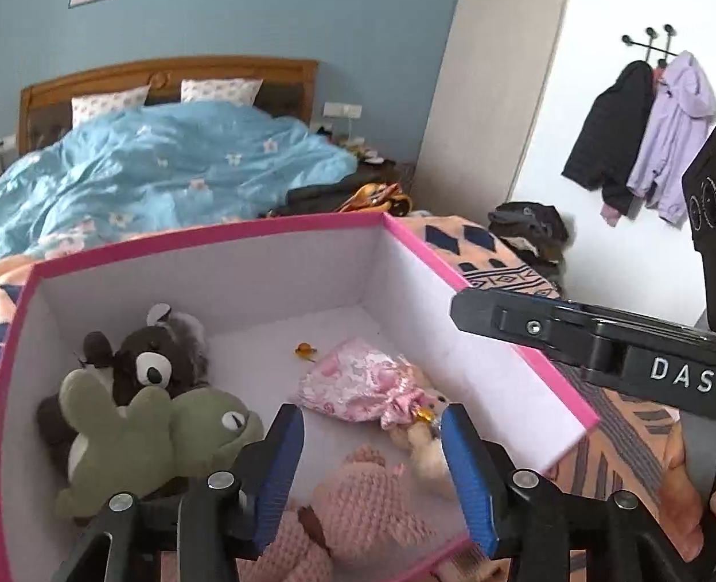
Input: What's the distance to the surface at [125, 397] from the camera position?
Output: approx. 17.8 centimeters
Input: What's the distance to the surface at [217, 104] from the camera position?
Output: approx. 139.6 centimeters
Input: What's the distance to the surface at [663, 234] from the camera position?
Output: approx. 99.4 centimeters
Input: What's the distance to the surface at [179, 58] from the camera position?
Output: approx. 140.4 centimeters
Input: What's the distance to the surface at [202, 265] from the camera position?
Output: approx. 24.6 centimeters
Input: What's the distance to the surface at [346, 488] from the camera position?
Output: approx. 15.5 centimeters
